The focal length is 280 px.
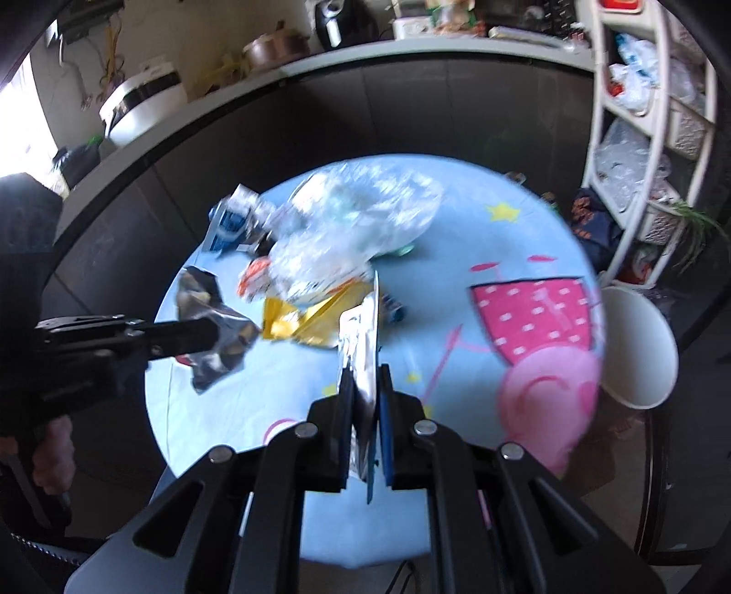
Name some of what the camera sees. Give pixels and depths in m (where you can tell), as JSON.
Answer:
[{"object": "light blue cartoon cloth", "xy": [503, 256], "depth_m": 0.261}, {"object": "flat silver foil packet", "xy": [363, 347], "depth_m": 0.115}, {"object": "blue-white carton", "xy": [229, 219], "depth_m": 0.347}, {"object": "white shelf rack", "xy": [649, 137]}, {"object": "dark counter", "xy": [320, 91], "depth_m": 0.834}, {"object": "clear plastic bag", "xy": [357, 219]}]

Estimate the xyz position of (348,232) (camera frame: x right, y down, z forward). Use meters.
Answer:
(-0.013, -0.052, 0.202)

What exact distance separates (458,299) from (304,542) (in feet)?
0.771

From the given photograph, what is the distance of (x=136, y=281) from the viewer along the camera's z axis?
470 millimetres

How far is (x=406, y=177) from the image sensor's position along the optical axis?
0.770 feet

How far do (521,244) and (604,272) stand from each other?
633 mm

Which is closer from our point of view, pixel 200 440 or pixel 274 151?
pixel 200 440

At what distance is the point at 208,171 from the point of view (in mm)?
620

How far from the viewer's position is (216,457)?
63 mm

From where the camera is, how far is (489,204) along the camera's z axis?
31.8cm

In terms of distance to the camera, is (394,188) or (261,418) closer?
(261,418)

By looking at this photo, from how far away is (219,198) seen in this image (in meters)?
0.683

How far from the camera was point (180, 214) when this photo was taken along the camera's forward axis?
56.5cm

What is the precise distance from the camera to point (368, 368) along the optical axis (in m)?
0.109

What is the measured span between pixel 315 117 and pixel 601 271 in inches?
45.41

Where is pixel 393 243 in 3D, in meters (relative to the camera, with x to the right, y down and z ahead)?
(0.022, -0.048, 0.218)

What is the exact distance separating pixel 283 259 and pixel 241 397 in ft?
0.426

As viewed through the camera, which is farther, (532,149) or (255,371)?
(532,149)
